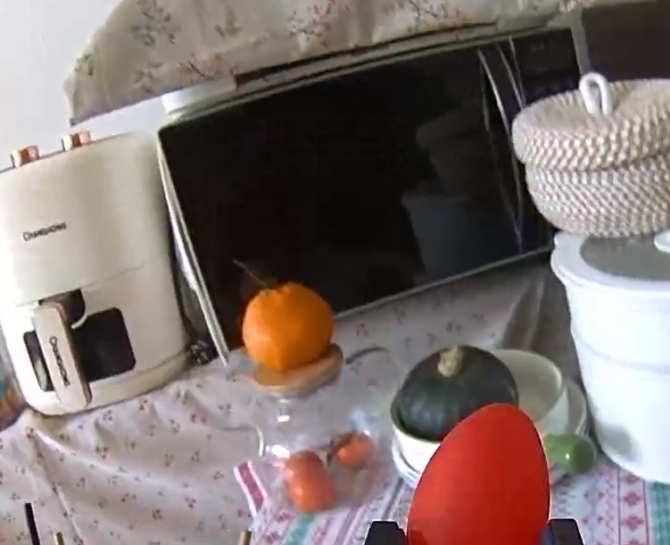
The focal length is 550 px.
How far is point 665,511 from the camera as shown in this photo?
1.432 feet

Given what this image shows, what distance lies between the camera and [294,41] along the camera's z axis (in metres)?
0.61

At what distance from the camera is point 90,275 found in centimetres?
71.2

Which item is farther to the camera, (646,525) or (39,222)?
(39,222)

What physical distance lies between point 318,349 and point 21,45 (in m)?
0.70

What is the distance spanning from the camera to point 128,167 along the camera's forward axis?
2.426ft

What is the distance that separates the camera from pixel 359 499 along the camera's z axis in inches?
22.94

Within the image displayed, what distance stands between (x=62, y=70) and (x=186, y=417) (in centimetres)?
55.2

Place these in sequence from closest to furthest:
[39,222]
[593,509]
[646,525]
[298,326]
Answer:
[646,525]
[593,509]
[298,326]
[39,222]

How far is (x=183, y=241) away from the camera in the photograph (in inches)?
26.18

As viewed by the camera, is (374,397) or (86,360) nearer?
(374,397)

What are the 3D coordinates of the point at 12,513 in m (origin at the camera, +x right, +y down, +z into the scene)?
(-0.419, 0.277, 0.719)

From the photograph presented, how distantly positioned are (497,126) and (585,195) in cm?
22.0

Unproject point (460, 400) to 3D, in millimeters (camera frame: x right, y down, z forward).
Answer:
(100, 103, 516)

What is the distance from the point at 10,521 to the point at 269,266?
0.46 m

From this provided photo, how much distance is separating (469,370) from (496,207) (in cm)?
25.2

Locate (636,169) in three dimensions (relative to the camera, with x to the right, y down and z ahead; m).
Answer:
(0.229, -0.085, 0.470)

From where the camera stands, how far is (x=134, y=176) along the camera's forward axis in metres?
0.74

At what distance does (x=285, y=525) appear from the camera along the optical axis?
578 millimetres

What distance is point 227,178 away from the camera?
2.144 ft

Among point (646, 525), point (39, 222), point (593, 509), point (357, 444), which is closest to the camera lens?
point (646, 525)

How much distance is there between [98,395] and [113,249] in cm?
16.7

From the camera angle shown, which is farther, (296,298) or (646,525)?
(296,298)
